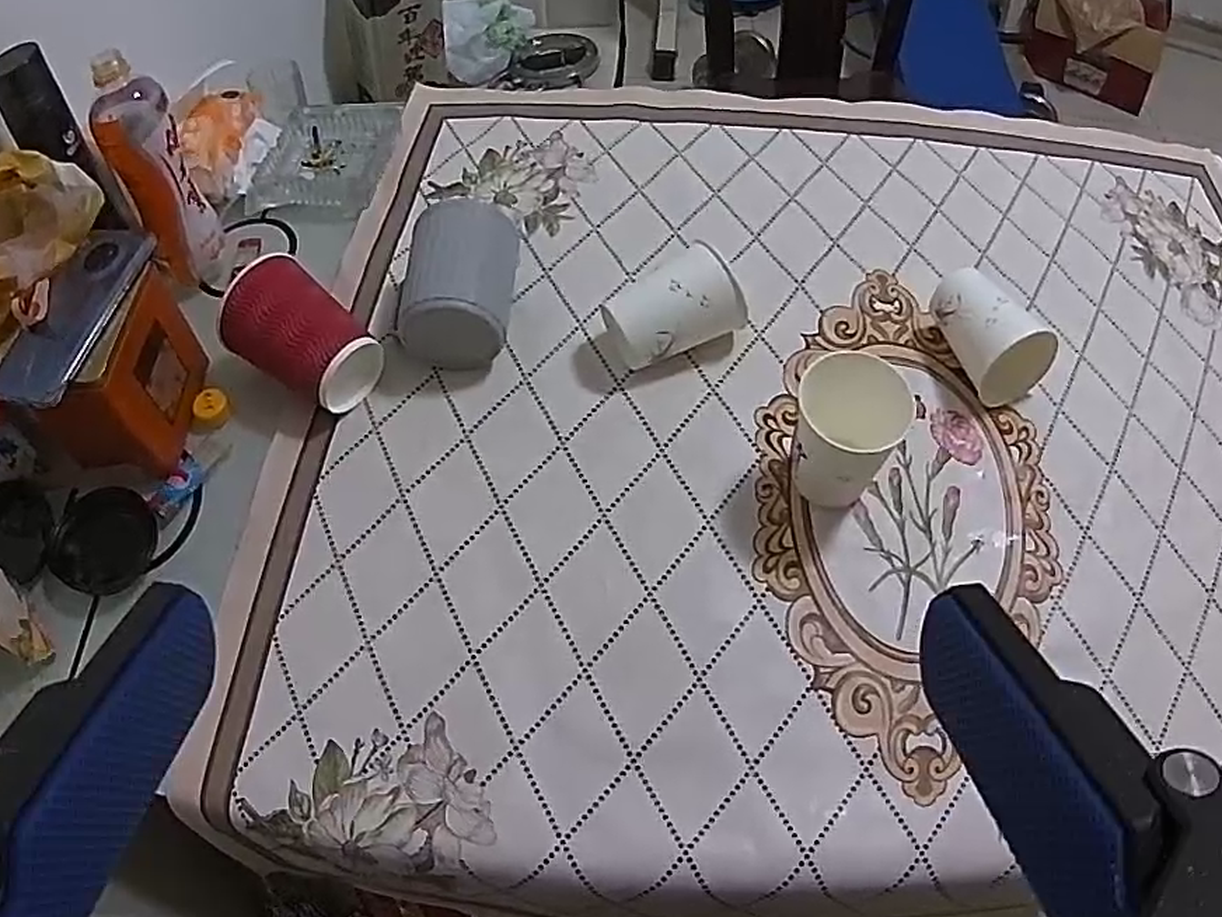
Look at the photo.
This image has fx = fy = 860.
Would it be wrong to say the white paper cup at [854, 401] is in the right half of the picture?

no

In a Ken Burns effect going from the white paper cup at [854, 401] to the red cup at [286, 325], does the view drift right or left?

left

